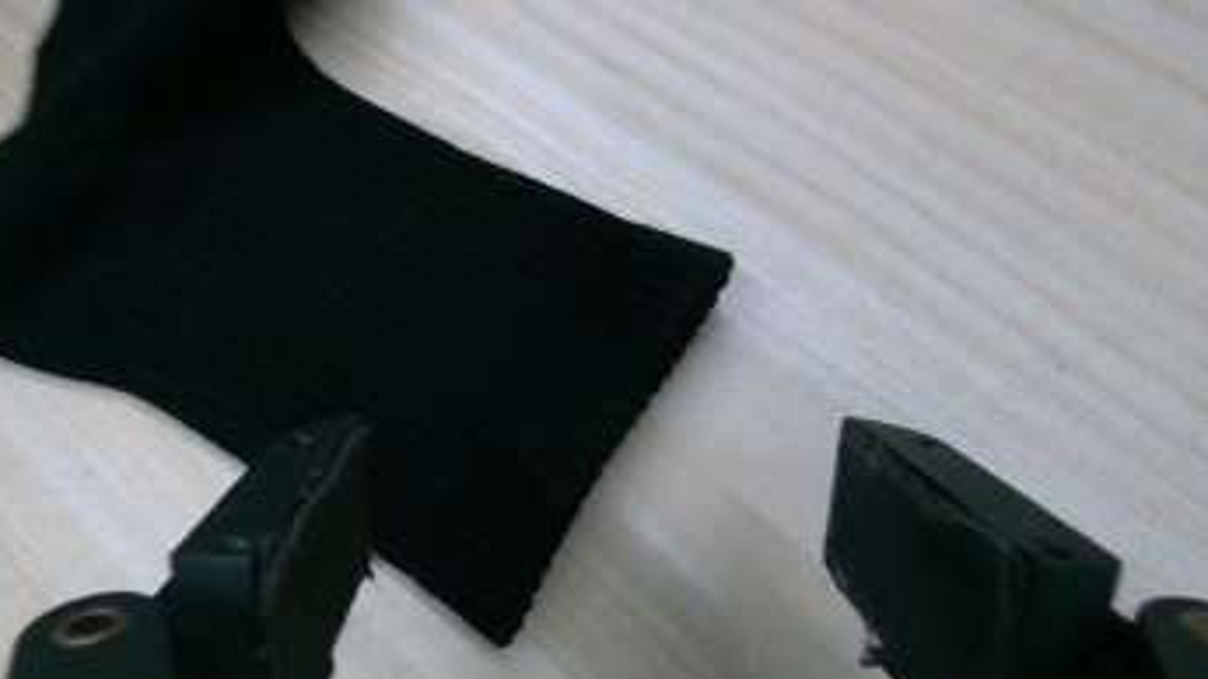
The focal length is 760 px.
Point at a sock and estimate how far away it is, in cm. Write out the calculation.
Pixel: (250, 257)
Endpoints: (221, 442), (405, 124)
Size in the image = √((405 − 221)² + (442 − 124)²) = 367 px
Actual size ≈ 7.1 cm
Distance = focal length × actual size ÷ size in the image = 760 × 7.1 ÷ 367 = 14.7 cm
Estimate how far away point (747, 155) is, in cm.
14.2
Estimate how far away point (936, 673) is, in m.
0.077
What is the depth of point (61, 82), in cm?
16.3
